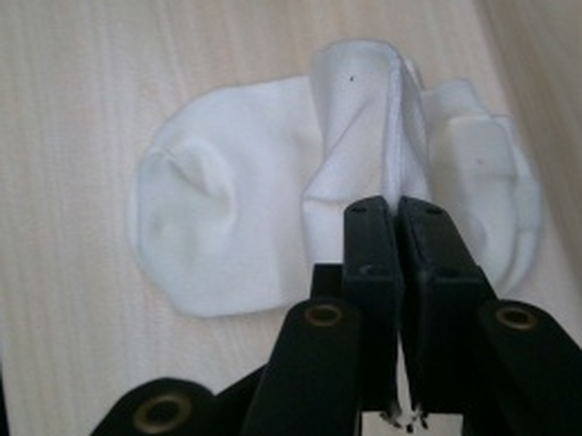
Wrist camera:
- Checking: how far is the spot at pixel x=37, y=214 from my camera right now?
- 19 centimeters.
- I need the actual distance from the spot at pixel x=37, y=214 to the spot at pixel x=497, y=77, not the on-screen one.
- 18 centimeters.
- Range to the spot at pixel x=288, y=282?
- 18 centimeters.
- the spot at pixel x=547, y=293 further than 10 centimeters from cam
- Yes.
